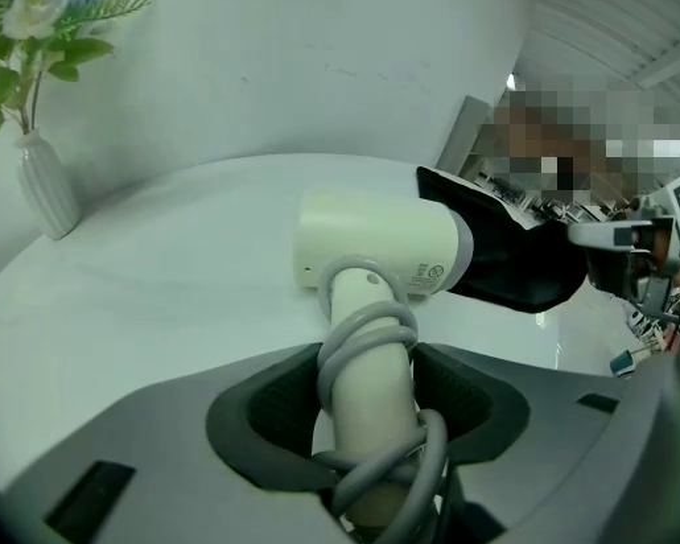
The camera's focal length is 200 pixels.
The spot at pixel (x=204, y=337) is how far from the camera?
14.0 centimeters
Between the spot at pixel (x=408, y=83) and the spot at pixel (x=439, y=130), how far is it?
39.9 centimeters
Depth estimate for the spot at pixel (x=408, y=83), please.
41.1 centimeters
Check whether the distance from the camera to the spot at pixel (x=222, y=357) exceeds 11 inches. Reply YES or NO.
NO
